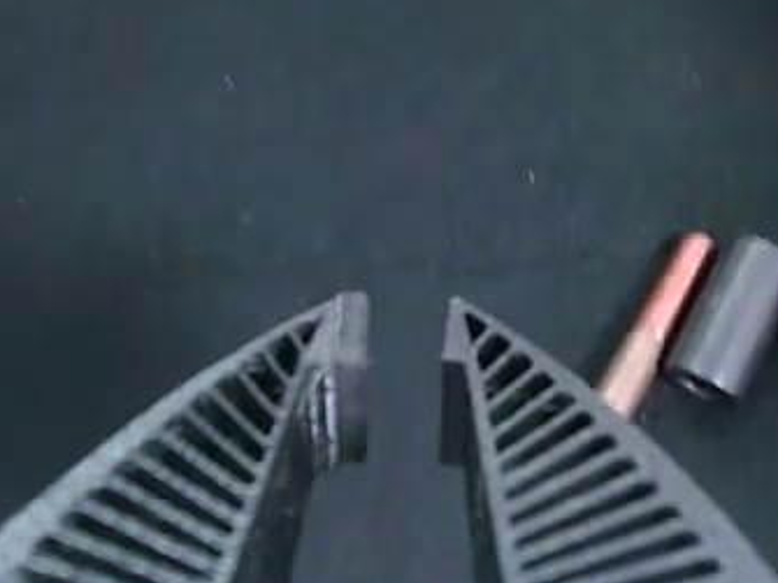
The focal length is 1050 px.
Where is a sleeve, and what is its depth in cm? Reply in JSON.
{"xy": [725, 314], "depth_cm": 22.4}
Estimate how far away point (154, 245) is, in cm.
26.2
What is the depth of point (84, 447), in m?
0.24
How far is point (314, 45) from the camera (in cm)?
28.1
